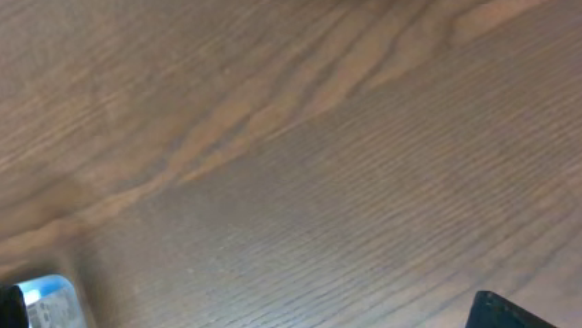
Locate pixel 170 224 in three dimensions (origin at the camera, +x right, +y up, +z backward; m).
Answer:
(-0.091, -0.046, -0.329)

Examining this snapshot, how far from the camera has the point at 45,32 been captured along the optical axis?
345 mm

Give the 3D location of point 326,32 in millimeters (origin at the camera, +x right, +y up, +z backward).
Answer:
(24, 95, -323)

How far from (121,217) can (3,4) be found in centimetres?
20.9

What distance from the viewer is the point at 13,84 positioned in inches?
13.64

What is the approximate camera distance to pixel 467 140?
31.2cm

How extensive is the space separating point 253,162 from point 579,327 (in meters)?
0.237

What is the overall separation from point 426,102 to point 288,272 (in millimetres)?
152

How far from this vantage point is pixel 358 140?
1.045 feet

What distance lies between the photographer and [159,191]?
0.331m

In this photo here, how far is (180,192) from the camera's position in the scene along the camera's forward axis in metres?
0.330

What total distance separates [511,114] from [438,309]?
0.139 metres

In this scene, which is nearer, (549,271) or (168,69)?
(549,271)

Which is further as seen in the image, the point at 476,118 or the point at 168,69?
the point at 168,69

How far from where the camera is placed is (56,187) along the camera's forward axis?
1.114 feet

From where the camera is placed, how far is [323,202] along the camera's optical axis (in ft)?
1.048

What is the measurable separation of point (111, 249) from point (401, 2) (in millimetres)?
281

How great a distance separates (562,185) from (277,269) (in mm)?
195

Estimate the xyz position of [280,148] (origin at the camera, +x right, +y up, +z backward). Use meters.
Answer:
(-0.008, 0.011, -0.323)

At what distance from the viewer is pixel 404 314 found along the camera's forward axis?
312 millimetres
